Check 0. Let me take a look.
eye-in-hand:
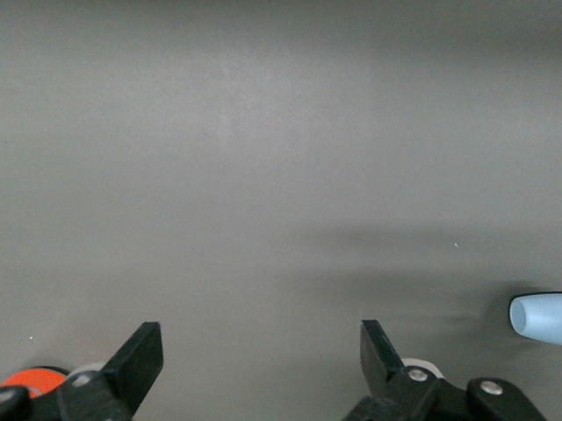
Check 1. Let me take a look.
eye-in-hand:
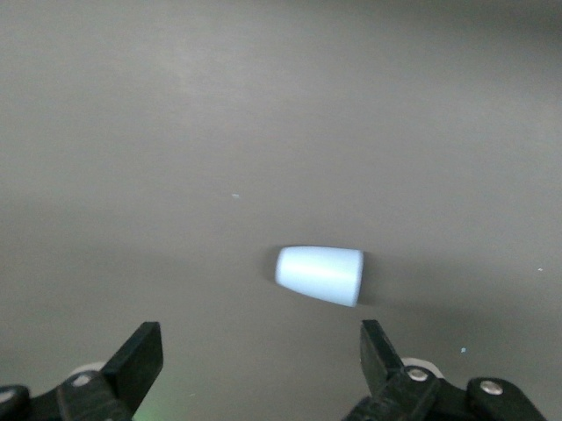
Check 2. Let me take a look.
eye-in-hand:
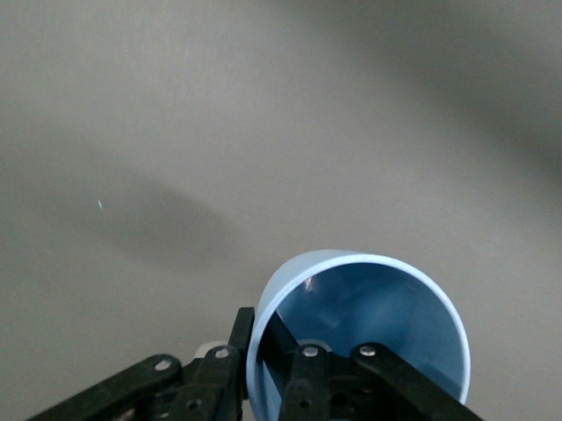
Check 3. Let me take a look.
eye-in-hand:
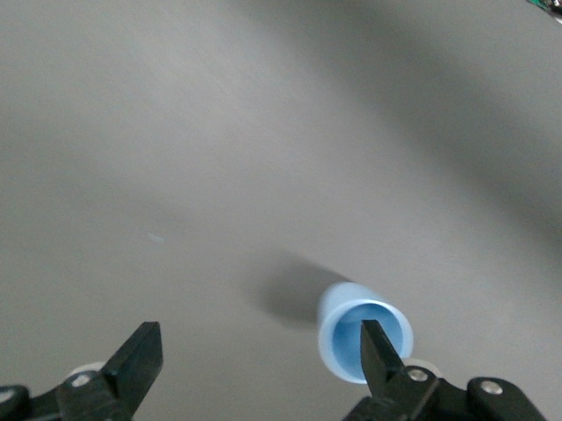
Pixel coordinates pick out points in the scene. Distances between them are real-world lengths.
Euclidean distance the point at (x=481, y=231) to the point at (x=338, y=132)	0.21 metres
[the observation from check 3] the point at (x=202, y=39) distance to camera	0.39 metres
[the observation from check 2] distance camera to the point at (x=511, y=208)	0.37 metres
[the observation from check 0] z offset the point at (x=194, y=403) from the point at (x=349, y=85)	0.11 metres
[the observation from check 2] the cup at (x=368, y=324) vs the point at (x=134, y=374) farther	the cup at (x=368, y=324)
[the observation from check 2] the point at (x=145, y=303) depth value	0.37 metres
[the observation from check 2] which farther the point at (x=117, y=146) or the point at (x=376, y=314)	the point at (x=117, y=146)
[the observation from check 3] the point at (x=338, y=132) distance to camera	0.40 metres
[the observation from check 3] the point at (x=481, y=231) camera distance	0.40 metres
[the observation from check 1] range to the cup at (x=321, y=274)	0.44 metres
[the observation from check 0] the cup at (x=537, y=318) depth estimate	0.46 metres
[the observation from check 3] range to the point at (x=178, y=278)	0.41 metres
